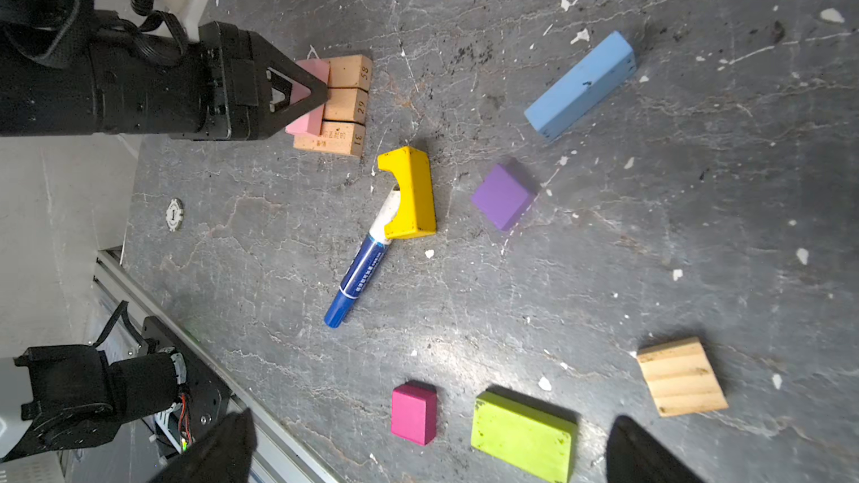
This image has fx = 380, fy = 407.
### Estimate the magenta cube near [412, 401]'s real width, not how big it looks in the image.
Approximately 33 mm

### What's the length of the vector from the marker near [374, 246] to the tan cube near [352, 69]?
Approximately 142 mm

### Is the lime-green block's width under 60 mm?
Yes

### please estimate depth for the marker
Approximately 291 mm

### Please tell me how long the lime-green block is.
Approximately 59 mm

